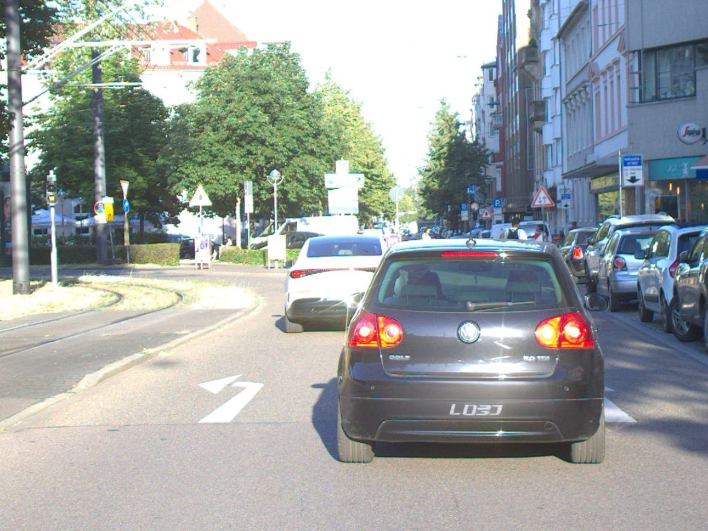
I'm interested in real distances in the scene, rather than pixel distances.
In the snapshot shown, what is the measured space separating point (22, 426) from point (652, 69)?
55129 millimetres

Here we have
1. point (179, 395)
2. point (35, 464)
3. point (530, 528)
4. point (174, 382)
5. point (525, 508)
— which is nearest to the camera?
point (530, 528)

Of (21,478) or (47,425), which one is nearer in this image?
(21,478)

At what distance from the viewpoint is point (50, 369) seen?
801 inches

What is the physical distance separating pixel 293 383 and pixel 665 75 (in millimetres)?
50827

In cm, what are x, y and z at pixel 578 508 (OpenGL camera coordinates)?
(126, -135, -1055)

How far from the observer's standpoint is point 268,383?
62.5ft

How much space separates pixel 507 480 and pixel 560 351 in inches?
34.9

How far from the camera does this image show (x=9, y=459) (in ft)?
42.7

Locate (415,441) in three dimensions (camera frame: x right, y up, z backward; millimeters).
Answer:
(373, -1049, -11295)

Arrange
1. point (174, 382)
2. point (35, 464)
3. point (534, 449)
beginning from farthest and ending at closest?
point (174, 382), point (35, 464), point (534, 449)

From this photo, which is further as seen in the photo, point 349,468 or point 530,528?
point 349,468

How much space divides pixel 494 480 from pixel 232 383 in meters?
7.68

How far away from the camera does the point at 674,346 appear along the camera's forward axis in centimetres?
2482

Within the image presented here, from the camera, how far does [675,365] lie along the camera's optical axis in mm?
21749

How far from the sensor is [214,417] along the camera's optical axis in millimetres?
15599

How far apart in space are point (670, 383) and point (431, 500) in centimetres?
881

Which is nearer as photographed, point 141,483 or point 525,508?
point 525,508

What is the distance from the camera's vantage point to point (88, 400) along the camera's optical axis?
1756cm

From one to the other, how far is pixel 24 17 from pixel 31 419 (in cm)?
2778

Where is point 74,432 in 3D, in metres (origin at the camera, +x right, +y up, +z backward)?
(-2.19, -1.29, -14.67)

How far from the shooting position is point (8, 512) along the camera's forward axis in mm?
10419

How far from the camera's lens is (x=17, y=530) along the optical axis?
9919 mm
